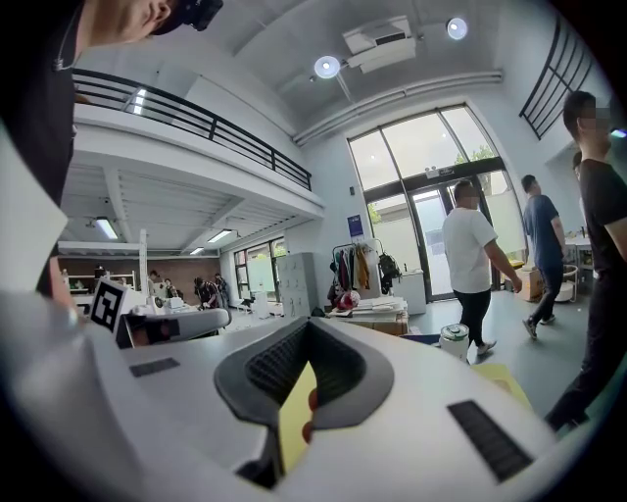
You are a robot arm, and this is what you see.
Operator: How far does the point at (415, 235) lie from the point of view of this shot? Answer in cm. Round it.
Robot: 270
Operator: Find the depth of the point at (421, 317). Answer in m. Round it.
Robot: 2.06
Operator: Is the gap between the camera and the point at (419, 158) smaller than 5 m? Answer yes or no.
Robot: yes
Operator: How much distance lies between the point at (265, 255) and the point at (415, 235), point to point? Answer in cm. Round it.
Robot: 452
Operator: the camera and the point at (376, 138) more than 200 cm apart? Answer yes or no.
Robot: yes
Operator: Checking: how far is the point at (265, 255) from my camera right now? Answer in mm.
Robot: 5121
